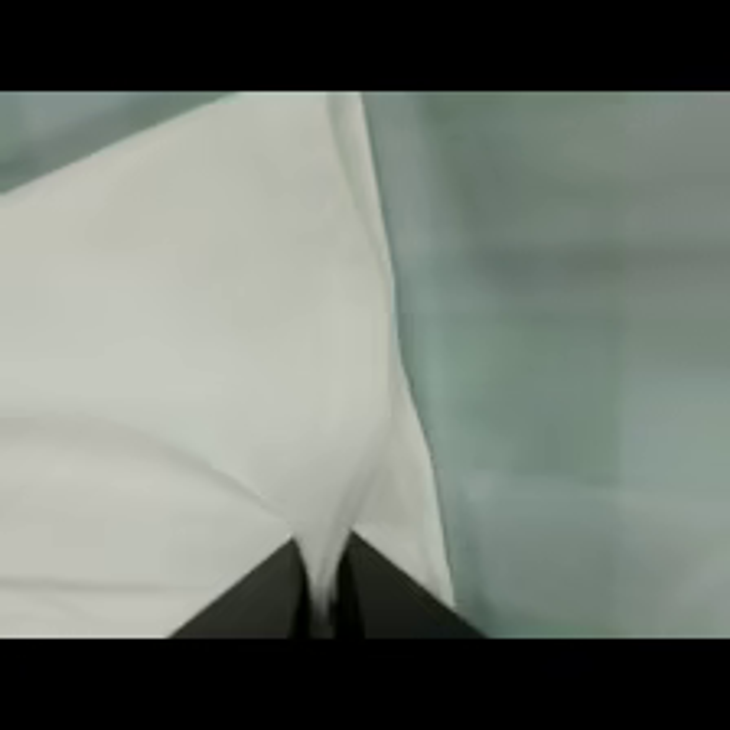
Operator: At what distance from the camera does pixel 620,510 appear? [cm] Round it.
Robot: Approximately 18 centimetres.
Operator: Looking at this photo, what's the depth of pixel 679,285? [cm] Round it.
Robot: Approximately 15 centimetres.
Operator: depth from camera for pixel 669,187
[cm] Round it.
Robot: Approximately 14 centimetres.
Operator: between pixel 695,275 and pixel 542,382 which is further from camera
Robot: Pixel 542,382.
Operator: Judging from the image, how far is pixel 728,379 from pixel 695,275? [cm] Round it.
Robot: Approximately 2 centimetres.
